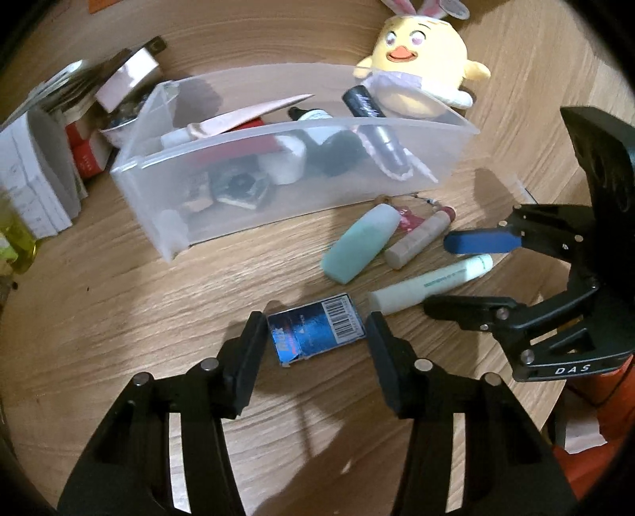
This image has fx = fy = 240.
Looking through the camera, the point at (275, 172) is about 12.8 centimeters away.
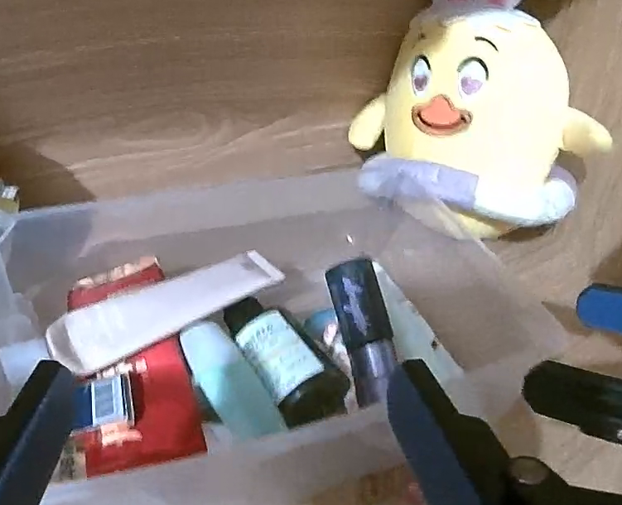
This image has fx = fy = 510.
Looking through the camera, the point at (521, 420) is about 27.0 centimeters away.
